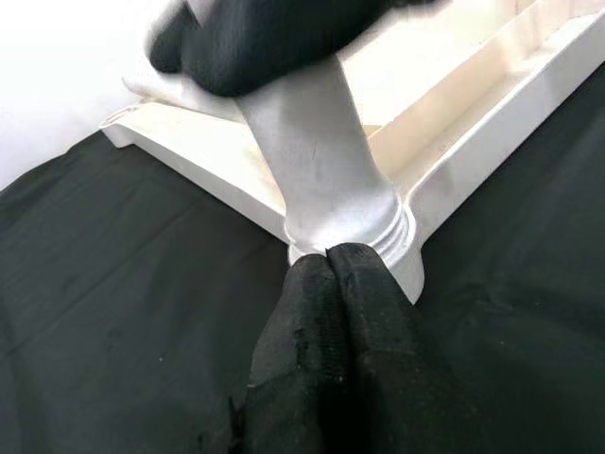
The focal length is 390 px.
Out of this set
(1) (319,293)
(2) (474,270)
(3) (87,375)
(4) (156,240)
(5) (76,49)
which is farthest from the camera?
(5) (76,49)

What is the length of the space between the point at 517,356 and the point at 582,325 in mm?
28

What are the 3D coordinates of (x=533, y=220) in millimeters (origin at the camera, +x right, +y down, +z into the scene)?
(114, -3, 190)

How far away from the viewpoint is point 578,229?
178 millimetres

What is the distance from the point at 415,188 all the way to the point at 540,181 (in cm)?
8.1

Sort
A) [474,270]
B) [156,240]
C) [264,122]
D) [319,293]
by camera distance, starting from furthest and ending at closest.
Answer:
[156,240], [474,270], [264,122], [319,293]

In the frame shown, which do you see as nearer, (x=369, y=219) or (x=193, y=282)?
(x=369, y=219)

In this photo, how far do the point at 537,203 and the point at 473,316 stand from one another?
2.96 inches

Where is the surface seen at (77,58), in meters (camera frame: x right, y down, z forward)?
(-0.357, -0.263, 0.595)

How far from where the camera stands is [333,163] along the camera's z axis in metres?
0.130

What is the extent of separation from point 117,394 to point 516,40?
34.1 cm

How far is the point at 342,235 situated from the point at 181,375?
13.0cm

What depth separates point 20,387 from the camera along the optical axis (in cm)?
24.7

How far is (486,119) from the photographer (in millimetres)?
195

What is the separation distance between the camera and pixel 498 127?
202 mm

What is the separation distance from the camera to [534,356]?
14.5 centimetres

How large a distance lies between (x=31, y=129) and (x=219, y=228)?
497mm

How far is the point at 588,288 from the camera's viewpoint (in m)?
0.157

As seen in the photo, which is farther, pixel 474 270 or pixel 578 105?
pixel 578 105

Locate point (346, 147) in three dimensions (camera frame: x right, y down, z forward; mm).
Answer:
(14, -27, 129)

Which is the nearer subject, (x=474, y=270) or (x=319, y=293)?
(x=319, y=293)

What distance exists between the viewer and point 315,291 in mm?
72

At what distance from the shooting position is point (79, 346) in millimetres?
255
